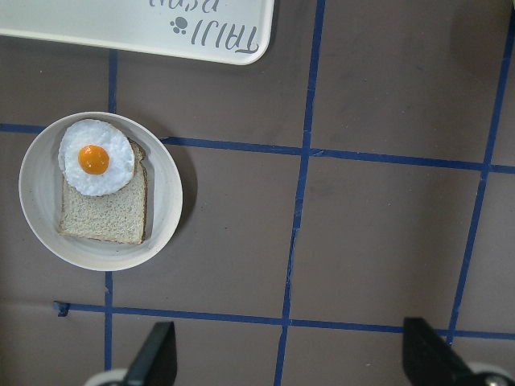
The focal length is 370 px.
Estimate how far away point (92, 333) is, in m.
0.519
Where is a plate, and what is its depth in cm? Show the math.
Pixel: (40, 184)
Edge pixels: (41, 132), (159, 250)
Apparent size = sqrt((159 - 41)**2 + (250 - 132)**2) = 167 px
True size ~ 19.7 cm
Distance from the camera = focal length * true size / apparent size = 370 * 19.7 / 167 = 43.6 cm
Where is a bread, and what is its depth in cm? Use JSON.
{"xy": [115, 216], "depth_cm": 47.0}
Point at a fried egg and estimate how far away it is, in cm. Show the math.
Pixel: (95, 158)
Edge pixels: (58, 157), (133, 157)
Apparent size = 133 - 58 = 75 px
True size ~ 9.0 cm
Distance from the camera = focal length * true size / apparent size = 370 * 9.0 / 75 = 44.4 cm
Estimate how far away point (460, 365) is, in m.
0.111
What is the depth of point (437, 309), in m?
0.521
